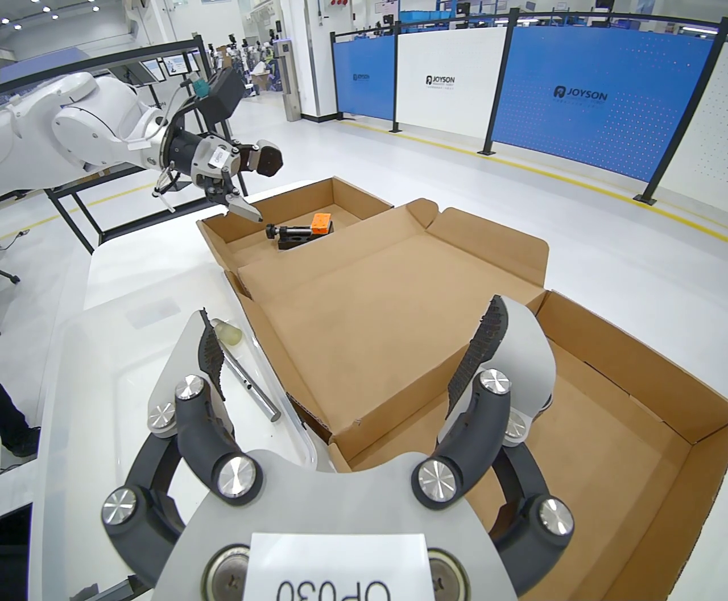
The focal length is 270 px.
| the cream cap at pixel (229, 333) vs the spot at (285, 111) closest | The cream cap at pixel (229, 333) |
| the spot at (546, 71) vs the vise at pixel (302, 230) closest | The vise at pixel (302, 230) |
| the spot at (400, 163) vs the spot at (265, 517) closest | The spot at (265, 517) |
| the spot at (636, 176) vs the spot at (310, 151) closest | The spot at (636, 176) |
